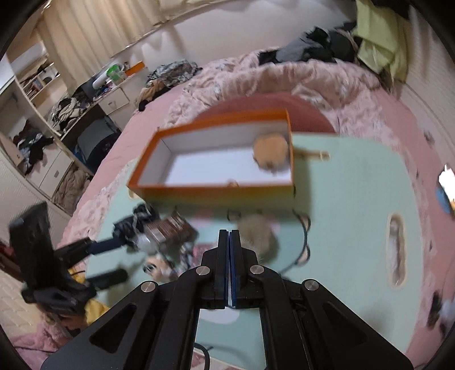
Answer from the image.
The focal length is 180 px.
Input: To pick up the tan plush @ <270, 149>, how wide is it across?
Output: Around 5.2 cm.
